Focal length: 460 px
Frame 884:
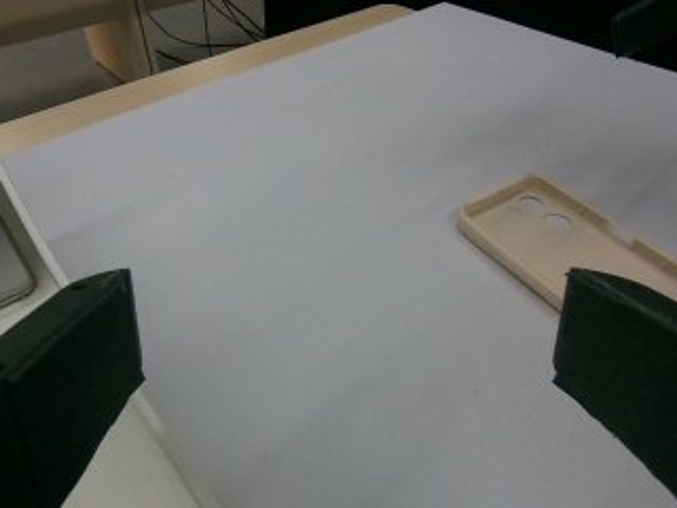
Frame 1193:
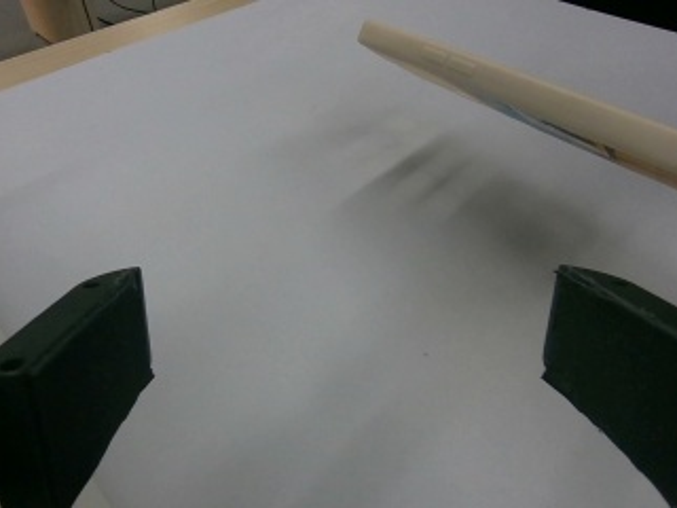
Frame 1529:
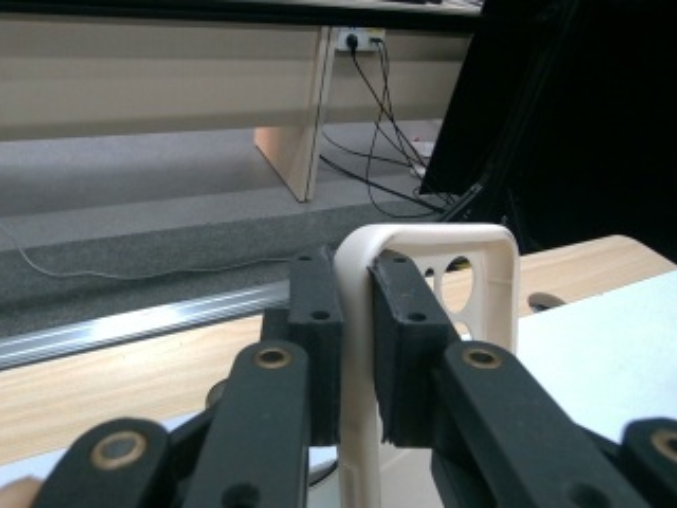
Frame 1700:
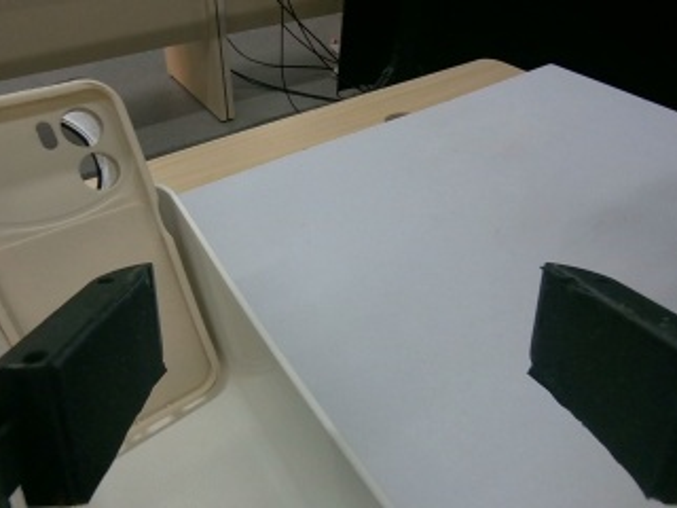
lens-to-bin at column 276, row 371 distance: 0.17 m
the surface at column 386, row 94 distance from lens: 0.60 m
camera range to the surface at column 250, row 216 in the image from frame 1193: 0.26 m
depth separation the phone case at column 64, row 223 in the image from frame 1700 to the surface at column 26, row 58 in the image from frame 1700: 1.11 m
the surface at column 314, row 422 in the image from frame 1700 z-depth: 0.15 m
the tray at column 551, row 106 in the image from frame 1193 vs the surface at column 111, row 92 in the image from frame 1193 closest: the tray at column 551, row 106 in the image from frame 1193
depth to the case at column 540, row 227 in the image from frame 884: 0.31 m
